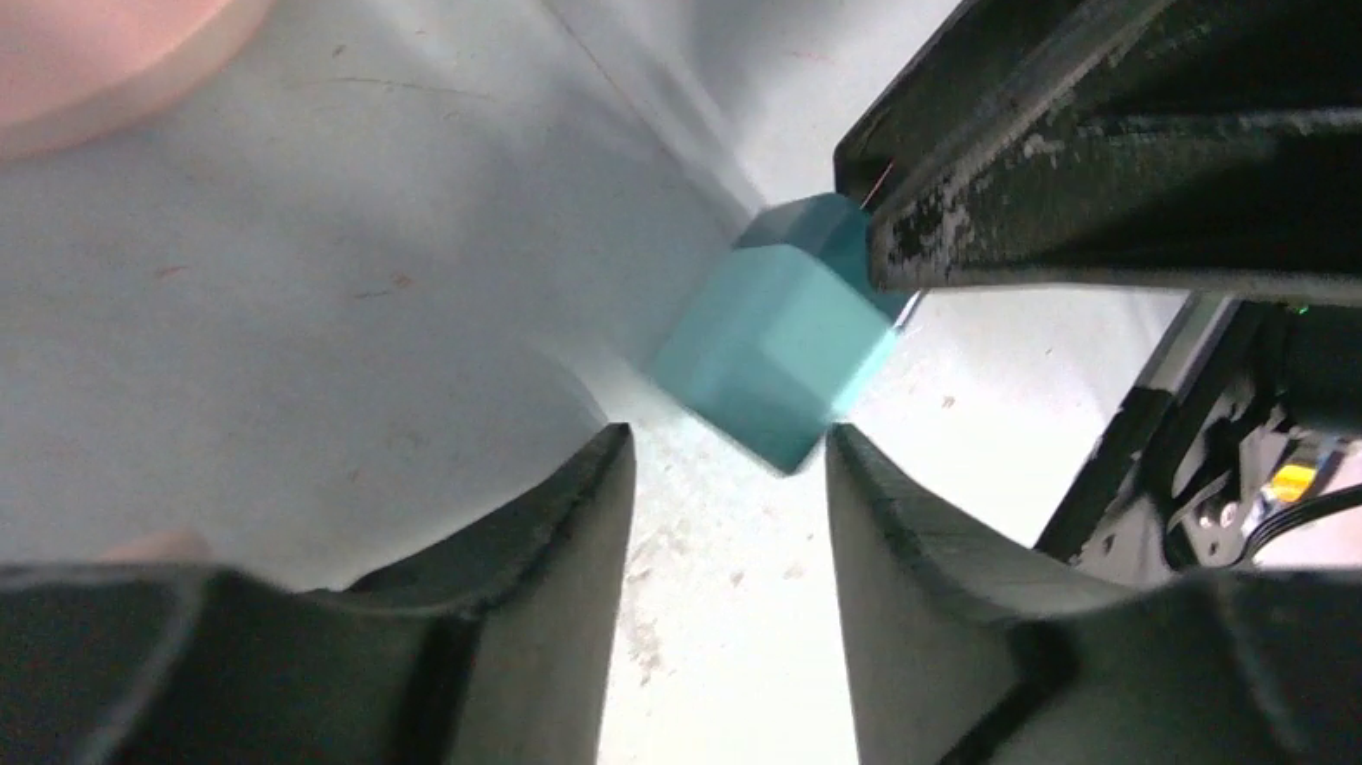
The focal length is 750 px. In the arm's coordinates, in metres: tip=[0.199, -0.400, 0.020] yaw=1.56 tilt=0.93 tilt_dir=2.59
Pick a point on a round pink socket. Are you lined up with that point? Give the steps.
Round pink socket: at (130, 7)
Where the gripper would land if lowered vertically: (727, 439)
Gap right in the image ~ -0.089 m
Gap up in the image ~ 0.071 m
Image right, in the arm's axes = (cos(yaw), sin(yaw)) = (cos(1.56), sin(1.56)) = (0.011, 1.000)
Image up, in the arm's axes = (-sin(yaw), cos(yaw)) = (-1.000, 0.011)
Move = gap right * image right + gap up * image up = -0.089 * (0.011, 1.000) + 0.071 * (-1.000, 0.011) = (-0.072, -0.088) m
Goal = tip + move = (0.199, -0.400) + (-0.072, -0.088) = (0.127, -0.488) m
Distance to move = sqrt((-0.072)**2 + (-0.088)**2) = 0.114 m
Lined up (within 0.02 m)? 0.114 >= 0.02, so no
